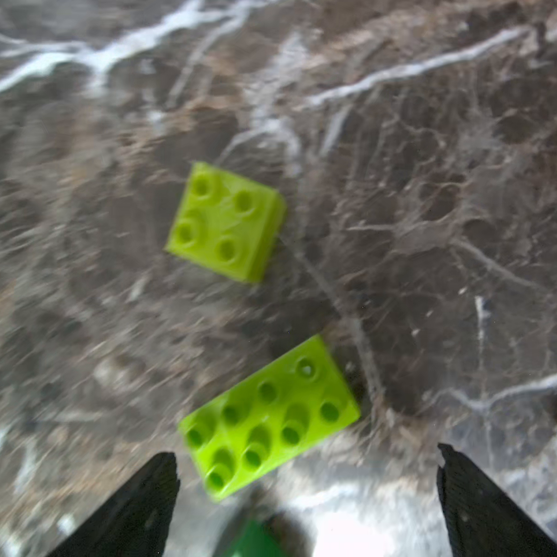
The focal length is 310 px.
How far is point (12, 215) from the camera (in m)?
0.146
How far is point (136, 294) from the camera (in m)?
0.135
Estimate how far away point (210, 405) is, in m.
0.120
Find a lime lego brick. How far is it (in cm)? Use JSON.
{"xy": [292, 404], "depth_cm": 11.2}
